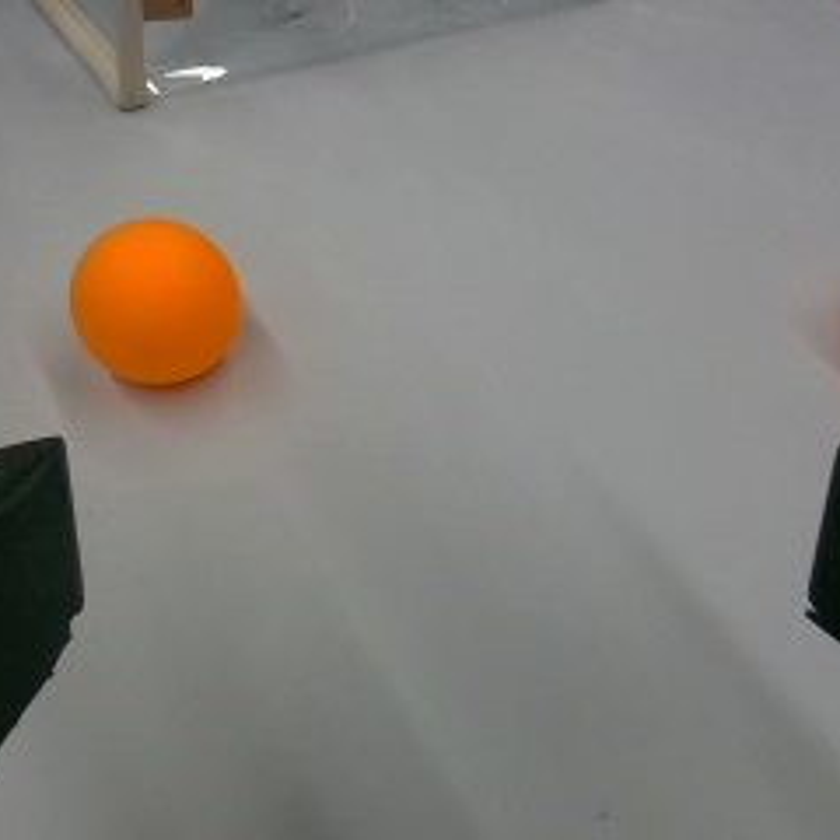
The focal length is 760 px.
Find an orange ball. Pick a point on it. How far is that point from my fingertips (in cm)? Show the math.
Where the fingertips would meet: pixel (440, 463), depth ≈ 11.2 cm
Orange ball: pixel (155, 295), depth ≈ 17.0 cm
Forward = object depth - fingertip depth = 17.0 - 11.2 = 5.8 cm
Right of the fingertips ≈ -5.9 cm
Down from the fingertips ≈ -3.4 cm
Total distance = sqrt(forward^2 + right^2 + down^2) = sqrt(5.8^2 + (-5.9)^2 + (-3.4)^2) = 8.9 cm
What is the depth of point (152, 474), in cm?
17.8
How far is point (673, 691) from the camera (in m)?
0.160
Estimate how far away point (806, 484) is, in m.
0.196
